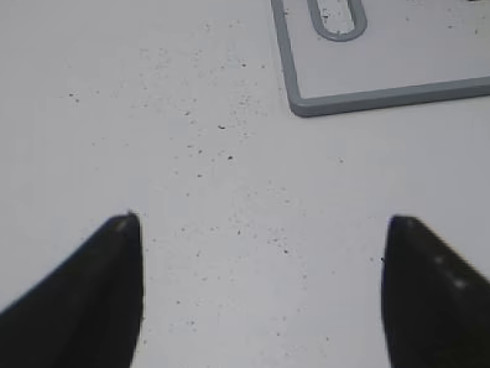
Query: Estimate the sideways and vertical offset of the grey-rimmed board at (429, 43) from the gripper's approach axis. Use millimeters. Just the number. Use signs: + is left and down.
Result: [-124, 43]
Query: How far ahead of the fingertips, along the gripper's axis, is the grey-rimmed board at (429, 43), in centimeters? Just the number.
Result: 32.2
